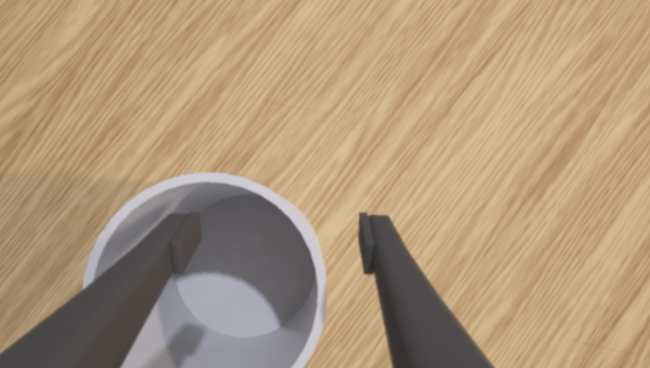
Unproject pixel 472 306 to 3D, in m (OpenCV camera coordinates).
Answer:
(0.076, 0.063, 0.224)

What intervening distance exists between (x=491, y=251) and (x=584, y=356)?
0.070 m

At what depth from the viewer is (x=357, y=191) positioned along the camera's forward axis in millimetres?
226

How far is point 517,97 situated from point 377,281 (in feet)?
0.600

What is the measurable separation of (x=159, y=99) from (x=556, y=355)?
0.800ft

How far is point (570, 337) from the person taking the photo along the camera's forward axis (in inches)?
8.81

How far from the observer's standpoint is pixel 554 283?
0.740ft

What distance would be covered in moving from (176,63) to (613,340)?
269 millimetres

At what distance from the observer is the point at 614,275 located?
227 millimetres

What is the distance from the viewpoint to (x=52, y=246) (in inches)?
8.67

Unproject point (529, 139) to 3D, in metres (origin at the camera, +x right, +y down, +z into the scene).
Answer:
(0.109, -0.024, 0.231)

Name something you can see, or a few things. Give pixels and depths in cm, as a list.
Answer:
- mug (223, 288): 21.7 cm

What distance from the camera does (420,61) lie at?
0.763 feet

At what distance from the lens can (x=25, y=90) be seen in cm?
22.6

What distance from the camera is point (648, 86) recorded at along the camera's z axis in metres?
0.235
